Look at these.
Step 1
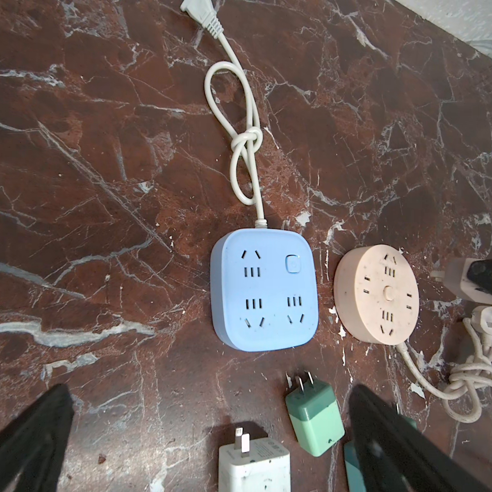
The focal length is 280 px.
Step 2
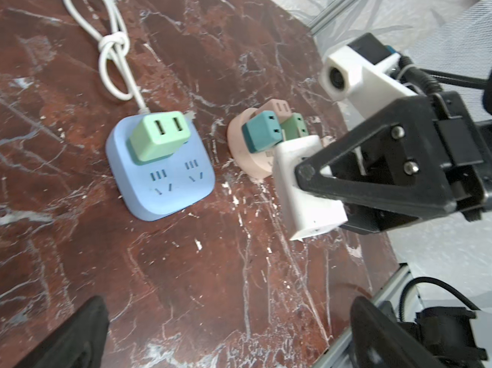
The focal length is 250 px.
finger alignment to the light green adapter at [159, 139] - 0.056 m left, then 0.015 m up
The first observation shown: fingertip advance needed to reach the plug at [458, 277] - 0.139 m
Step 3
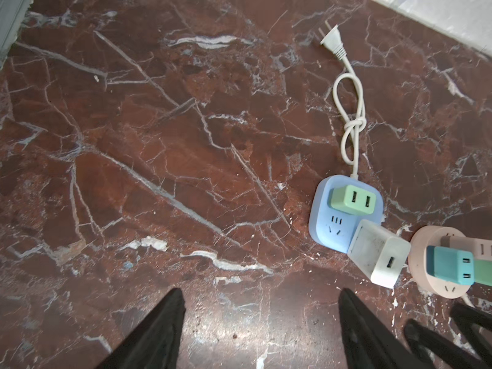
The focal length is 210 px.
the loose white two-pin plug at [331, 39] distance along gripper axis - 0.340 m
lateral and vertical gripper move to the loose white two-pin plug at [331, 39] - 0.116 m right, then 0.134 m up
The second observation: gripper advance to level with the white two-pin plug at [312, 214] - 0.064 m
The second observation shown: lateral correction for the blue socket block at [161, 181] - 0.066 m left
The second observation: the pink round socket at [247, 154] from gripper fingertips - 0.270 m
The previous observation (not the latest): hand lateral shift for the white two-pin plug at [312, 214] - 0.050 m right
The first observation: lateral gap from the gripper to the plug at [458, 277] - 0.216 m right
